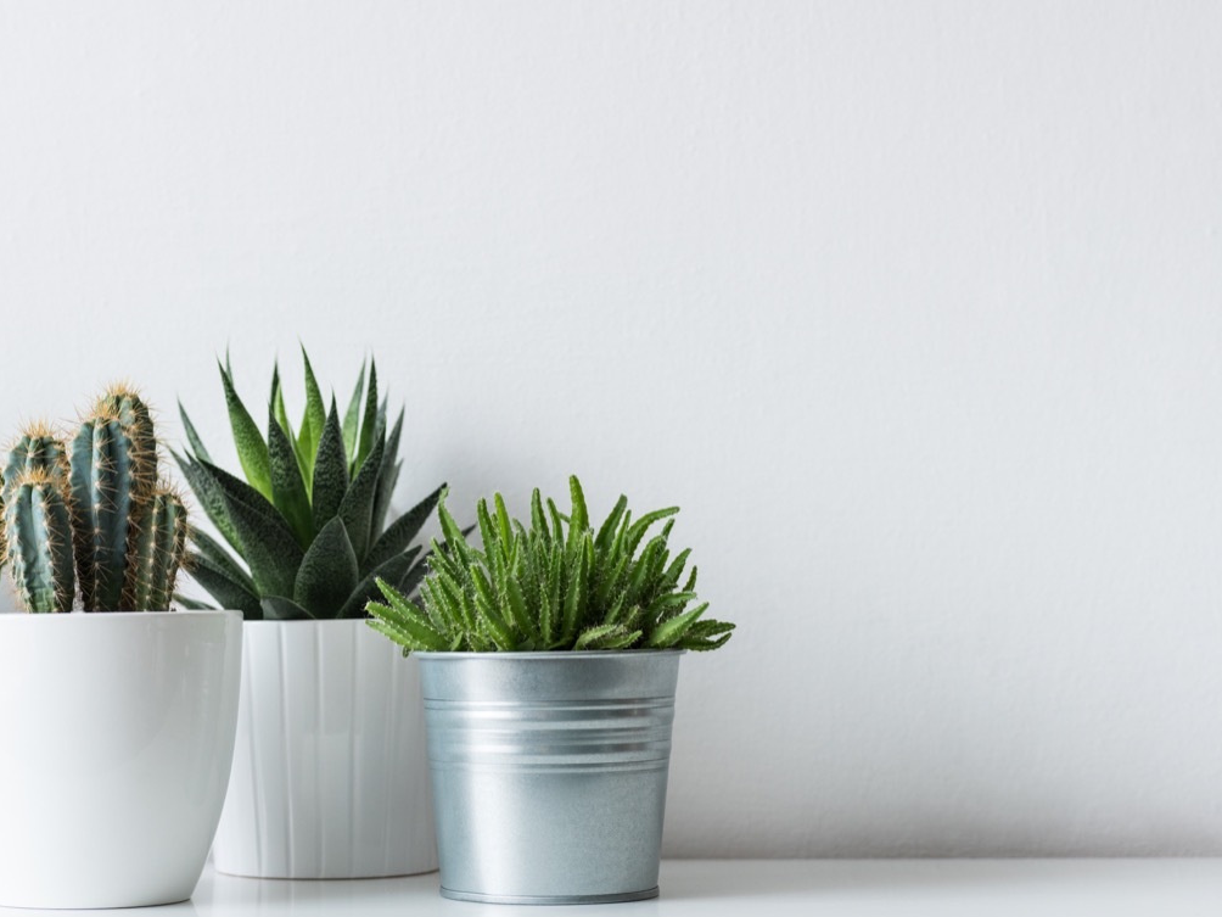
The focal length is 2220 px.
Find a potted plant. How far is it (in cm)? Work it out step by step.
Location: (317, 638)
Edge pixels: (303, 358), (334, 876)
Size in the image = √((334 − 303)² + (876 − 358)²) = 519 px
True size ≈ 24.6 cm
Depth = focal length × true size ÷ size in the image = 2220 × 24.6 ÷ 519 = 105.2 cm
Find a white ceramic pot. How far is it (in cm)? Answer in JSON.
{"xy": [85, 749], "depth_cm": 95.2}
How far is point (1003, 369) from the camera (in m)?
1.128
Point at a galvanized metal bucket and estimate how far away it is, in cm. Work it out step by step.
Location: (550, 773)
Edge pixels: (544, 901), (553, 653)
Size in the image = √((553 − 544)² + (901 − 653)²) = 248 px
True size ≈ 10.7 cm
Depth = focal length × true size ÷ size in the image = 2220 × 10.7 ÷ 248 = 95.8 cm
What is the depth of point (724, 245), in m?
1.141
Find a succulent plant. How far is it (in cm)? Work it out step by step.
Location: (553, 586)
Edge pixels: (381, 592), (694, 583)
Size in the image = √((694 − 381)² + (592 − 583)²) = 313 px
True size ≈ 13.7 cm
Depth = focal length × true size ÷ size in the image = 2220 × 13.7 ÷ 313 = 97.2 cm
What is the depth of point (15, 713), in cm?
95.5
